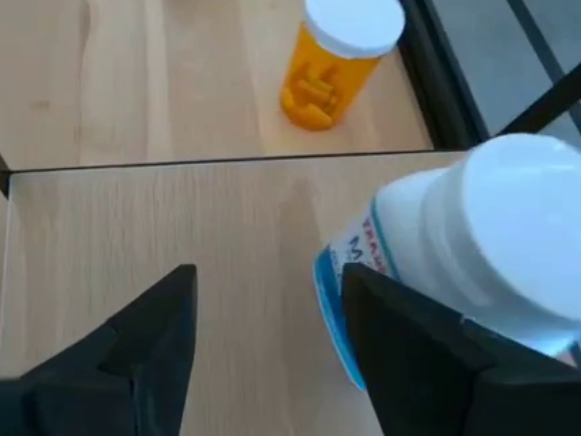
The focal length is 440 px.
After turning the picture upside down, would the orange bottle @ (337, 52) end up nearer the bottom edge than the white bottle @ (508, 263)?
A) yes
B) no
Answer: A) yes
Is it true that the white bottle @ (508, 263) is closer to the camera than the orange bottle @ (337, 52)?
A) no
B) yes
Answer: B) yes
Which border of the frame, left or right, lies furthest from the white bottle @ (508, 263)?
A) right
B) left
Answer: B) left
